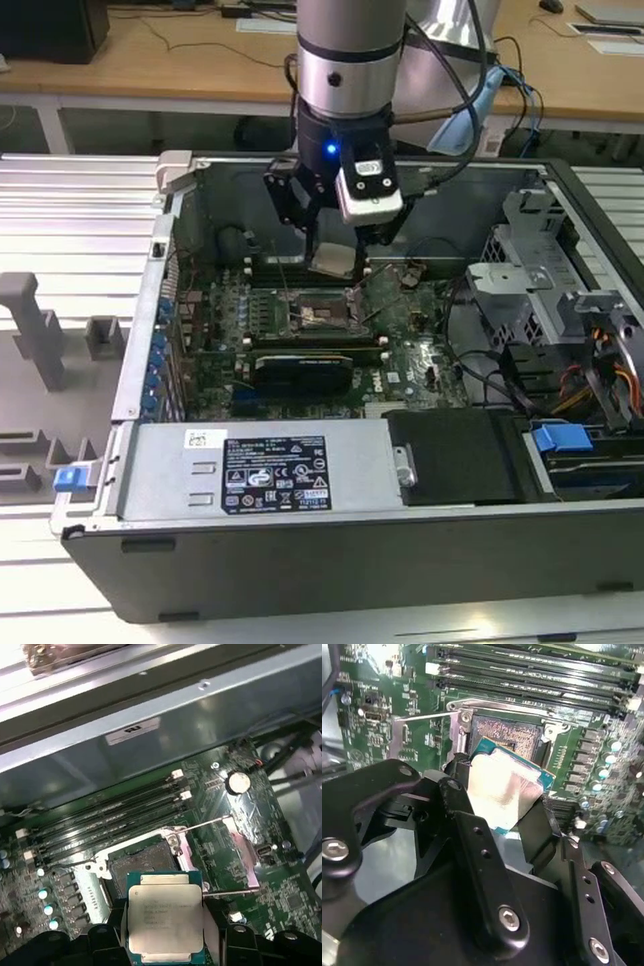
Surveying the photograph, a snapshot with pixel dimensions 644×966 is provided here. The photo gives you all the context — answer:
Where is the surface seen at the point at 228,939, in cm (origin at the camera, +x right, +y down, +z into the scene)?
(2.7, 5.3, 10.5)

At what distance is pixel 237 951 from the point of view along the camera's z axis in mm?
96

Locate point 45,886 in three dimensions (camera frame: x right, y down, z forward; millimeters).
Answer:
(-106, 76, 239)

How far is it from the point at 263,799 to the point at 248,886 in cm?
8.4

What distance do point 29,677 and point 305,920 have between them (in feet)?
1.222

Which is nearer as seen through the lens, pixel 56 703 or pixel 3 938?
pixel 56 703

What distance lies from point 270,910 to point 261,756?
15.2 cm

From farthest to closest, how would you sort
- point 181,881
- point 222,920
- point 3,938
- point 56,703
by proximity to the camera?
1. point 3,938
2. point 181,881
3. point 222,920
4. point 56,703

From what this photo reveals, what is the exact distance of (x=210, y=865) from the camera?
25.1 cm

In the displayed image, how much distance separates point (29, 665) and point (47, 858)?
7.93 inches

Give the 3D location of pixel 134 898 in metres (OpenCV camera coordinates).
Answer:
(-0.016, 0.055, 0.154)

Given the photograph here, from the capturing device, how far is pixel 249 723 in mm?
225

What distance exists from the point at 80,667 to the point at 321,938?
0.364m

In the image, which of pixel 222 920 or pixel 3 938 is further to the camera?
pixel 3 938

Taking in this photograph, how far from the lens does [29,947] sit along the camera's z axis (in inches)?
3.75

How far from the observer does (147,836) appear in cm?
24.8

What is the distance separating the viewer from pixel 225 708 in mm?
166

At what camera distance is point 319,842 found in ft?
0.700

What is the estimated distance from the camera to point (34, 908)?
0.778 feet

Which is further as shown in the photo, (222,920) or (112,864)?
(112,864)

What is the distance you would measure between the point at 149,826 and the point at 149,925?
10.9cm

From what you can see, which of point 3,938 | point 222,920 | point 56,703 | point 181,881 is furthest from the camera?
point 3,938

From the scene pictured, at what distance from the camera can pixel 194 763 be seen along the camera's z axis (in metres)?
0.258
